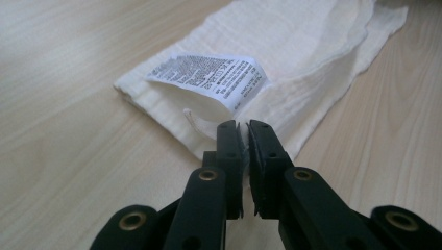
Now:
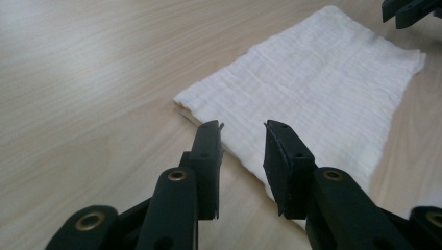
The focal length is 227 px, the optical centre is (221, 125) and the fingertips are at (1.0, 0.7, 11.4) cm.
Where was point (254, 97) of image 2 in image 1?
[209, 73]
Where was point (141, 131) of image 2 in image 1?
[81, 128]
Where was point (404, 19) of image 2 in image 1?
out of view
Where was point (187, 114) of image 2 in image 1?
[130, 100]
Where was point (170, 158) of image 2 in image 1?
[117, 157]
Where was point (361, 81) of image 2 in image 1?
[335, 43]
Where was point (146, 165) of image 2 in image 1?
[87, 168]
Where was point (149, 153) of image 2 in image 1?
[92, 153]
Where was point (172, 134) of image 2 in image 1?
[119, 128]
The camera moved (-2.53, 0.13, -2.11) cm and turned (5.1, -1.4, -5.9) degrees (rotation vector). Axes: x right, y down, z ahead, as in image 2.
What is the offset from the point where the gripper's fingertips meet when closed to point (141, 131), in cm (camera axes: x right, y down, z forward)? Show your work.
Same point in image 1: (81, 128)
Lens distortion: small
Without the rotation = (81, 128) rotated by (-5.1, 1.4, 5.9) degrees = (88, 134)
Shift in x = 88 - 141 = -53 px
Pixels from centre = 88 - 221 = -133 px
Depth = (focal length · move right - pixels from centre · move ahead) / shift = (227 · (-2.53) - (-133) · (-2.11)) / (-53) = (-574.31 - 280.63) / (-53) = -854.94 / (-53) = 16.1 cm
Right of the camera = (x - centre x) · depth / focal length = (141 - 221) · 16.1 / 227 = -5.7 cm
Down from the camera = (y - centre y) · depth / focal length = (131 - 125) · 16.1 / 227 = 0.4 cm
Offset = (right, down, depth) - fingertips = (-5.7, 0.4, 16.1) - (1.0, 0.7, 11.4) = (-6.7, -0.3, 4.7) cm
Would the fingertips close on that exact spot? no
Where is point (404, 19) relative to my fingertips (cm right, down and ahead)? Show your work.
Same point in image 1: out of view, so can't triangulate
Estimated depth ≈ 24.1 cm
Right of the camera ≈ 19.7 cm
Down from the camera ≈ -11.4 cm
Offset = (right, down, depth) - fingertips = (19.7, -11.4, 24.1) - (1.0, 0.7, 11.4) = (18.7, -12.1, 12.7) cm
Would the fingertips close on that exact spot? no
